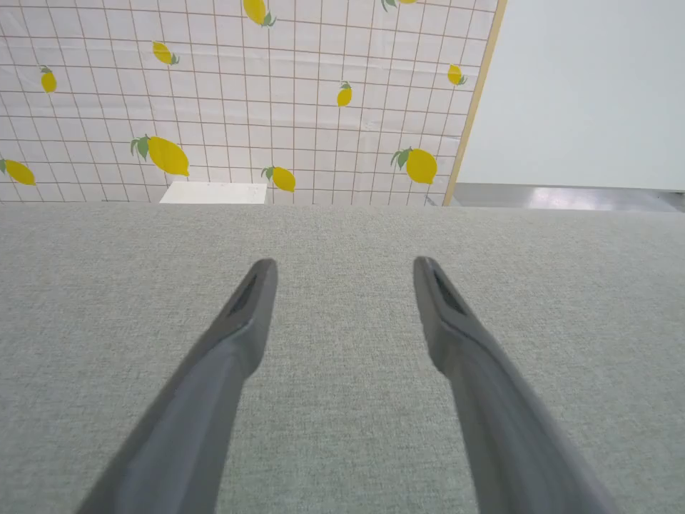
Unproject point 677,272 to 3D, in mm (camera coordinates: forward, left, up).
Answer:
(286, -278, -13)

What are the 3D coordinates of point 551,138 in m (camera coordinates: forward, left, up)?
(1.020, -0.616, 0.349)

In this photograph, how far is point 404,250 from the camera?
0.27 metres

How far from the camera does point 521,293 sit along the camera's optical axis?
241 mm

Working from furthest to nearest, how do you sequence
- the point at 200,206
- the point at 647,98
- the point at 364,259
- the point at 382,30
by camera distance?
the point at 647,98 → the point at 382,30 → the point at 200,206 → the point at 364,259

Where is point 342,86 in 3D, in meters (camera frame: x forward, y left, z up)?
(0.714, 0.000, 0.358)

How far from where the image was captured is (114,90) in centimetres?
66.0

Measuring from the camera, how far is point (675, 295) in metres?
0.26

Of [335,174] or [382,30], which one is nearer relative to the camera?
[382,30]

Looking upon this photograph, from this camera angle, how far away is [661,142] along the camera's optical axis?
1.09 meters

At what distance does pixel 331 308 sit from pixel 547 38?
99.9 centimetres

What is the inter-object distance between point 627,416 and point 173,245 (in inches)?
11.54

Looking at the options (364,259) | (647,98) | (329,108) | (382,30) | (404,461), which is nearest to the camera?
(404,461)

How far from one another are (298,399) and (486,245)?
20.6 cm

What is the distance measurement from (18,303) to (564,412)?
1.007 feet

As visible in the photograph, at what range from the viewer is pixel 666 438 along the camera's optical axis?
0.537ft

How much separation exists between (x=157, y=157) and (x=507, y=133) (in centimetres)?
92.7

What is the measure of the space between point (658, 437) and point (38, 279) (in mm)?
360

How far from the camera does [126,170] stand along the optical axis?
0.77m

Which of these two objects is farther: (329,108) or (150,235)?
(329,108)

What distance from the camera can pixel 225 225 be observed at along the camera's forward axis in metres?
0.29

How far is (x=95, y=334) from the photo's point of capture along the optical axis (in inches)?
7.25

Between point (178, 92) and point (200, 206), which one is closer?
point (200, 206)
